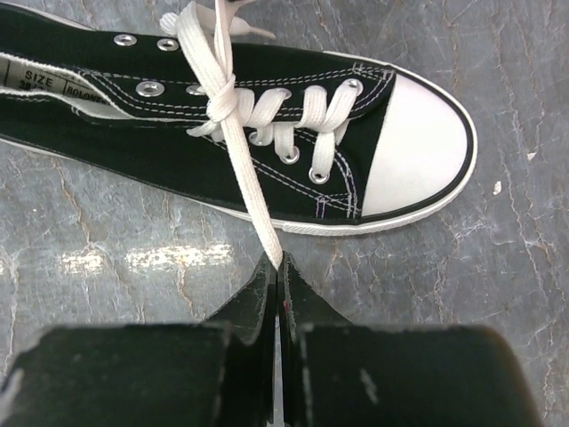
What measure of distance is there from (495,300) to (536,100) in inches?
4.69

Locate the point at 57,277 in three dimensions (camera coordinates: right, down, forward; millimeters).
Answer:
(-127, 36, 194)

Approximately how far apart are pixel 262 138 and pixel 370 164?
5.0 centimetres

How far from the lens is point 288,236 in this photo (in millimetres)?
198

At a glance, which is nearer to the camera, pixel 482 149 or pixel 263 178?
pixel 263 178

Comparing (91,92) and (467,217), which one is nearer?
(91,92)

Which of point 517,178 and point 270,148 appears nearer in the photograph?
point 270,148

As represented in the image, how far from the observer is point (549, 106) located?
20.0 centimetres

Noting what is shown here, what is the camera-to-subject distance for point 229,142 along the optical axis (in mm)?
126

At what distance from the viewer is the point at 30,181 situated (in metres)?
0.189

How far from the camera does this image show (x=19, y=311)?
194 mm

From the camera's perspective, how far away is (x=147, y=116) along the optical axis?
0.400ft

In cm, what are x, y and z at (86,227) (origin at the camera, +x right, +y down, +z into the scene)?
(-10.9, 0.7, 19.2)

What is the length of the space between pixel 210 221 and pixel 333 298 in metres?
0.084

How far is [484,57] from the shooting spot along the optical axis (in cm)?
19.6

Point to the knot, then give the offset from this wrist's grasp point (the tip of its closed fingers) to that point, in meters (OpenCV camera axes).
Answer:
(222,102), offset (-0.019, -0.060, -0.026)

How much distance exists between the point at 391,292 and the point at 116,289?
0.159m

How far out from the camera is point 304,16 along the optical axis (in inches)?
7.48
